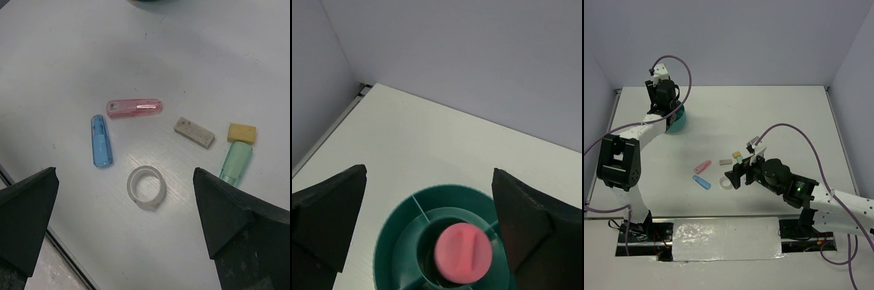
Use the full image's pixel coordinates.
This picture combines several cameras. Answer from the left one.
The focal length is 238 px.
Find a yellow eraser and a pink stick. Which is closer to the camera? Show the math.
Yellow eraser: at (241, 132), depth: about 30.6 cm
Pink stick: at (134, 108), depth: about 35.8 cm
Comparison: 30.6 < 35.8
Closer to the camera: yellow eraser
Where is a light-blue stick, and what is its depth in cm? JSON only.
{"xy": [99, 141], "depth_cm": 34.9}
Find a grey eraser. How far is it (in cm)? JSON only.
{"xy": [194, 132], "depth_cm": 32.5}
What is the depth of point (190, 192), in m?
0.305
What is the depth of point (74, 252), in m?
0.312
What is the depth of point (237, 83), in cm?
34.6
